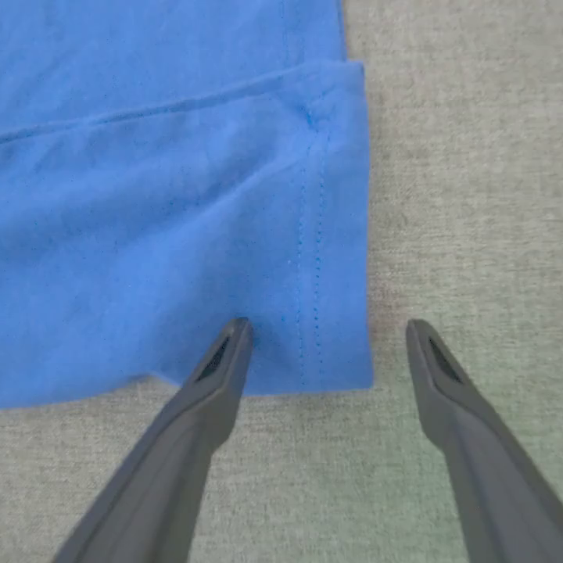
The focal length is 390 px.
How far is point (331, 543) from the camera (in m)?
0.109
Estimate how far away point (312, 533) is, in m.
0.109
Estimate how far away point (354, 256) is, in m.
0.104
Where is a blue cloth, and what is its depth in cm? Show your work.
Position in the image: (55, 247)
Edge pixels: (89, 96), (106, 390)
Span in pixels = √((106 − 89)² + (390 − 96)²) = 294 px
Physical span ≈ 9.0 cm
Depth = focal length × physical span / span in pixels = 390 × 9.0 / 294 = 11.9 cm
